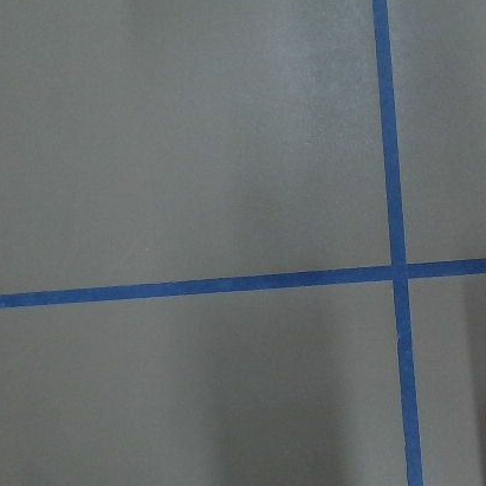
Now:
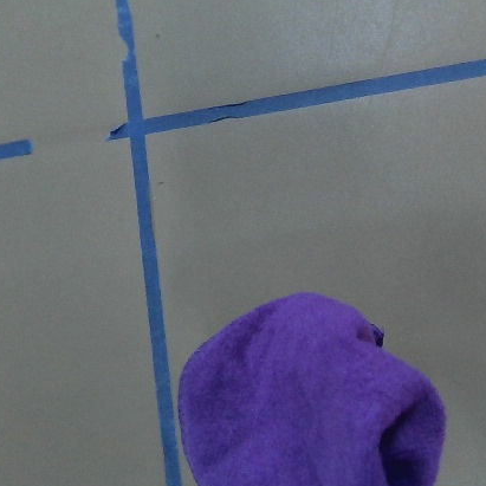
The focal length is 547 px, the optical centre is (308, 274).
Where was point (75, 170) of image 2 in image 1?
out of view
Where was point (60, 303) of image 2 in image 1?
out of view
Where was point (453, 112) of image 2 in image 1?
[111, 327]
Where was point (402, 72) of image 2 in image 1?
[75, 287]
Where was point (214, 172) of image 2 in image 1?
out of view
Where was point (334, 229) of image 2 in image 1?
[7, 416]
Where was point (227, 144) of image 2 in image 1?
out of view
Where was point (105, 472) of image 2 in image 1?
out of view
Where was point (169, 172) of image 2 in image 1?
out of view
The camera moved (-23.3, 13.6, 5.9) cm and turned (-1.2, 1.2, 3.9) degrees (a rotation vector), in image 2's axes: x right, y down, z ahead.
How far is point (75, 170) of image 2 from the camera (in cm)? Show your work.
In image 1: out of view, so can't triangulate
Depth by eye ≈ 35.2 cm
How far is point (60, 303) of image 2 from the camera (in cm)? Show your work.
In image 1: out of view, so can't triangulate
Depth by eye ≈ 34.8 cm
